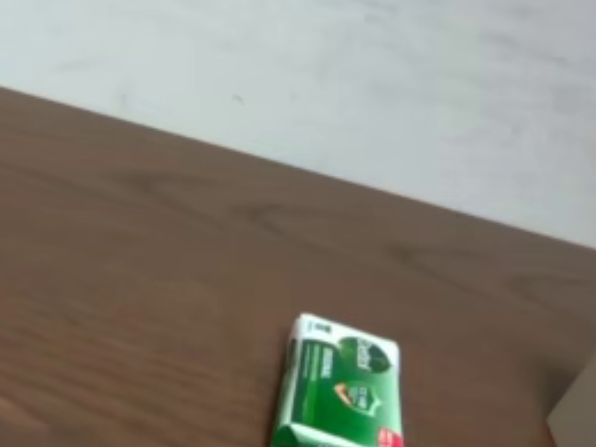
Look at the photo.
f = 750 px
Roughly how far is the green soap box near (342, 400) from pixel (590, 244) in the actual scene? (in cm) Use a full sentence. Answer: Pixel (590, 244) lies at a distance from the green soap box near (342, 400) of about 41.2 centimetres.
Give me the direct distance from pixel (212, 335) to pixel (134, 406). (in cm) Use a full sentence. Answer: The direct distance between pixel (212, 335) and pixel (134, 406) works out to 7.7 centimetres.
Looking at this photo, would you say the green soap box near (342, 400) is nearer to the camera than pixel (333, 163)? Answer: Yes.
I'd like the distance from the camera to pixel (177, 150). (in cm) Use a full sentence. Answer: From the viewpoint of this photo, pixel (177, 150) is 59.3 centimetres away.
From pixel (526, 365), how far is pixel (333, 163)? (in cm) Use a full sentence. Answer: The direct distance between pixel (526, 365) and pixel (333, 163) works out to 23.2 centimetres.
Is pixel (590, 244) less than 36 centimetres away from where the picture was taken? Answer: No.
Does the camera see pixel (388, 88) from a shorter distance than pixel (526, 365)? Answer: No.
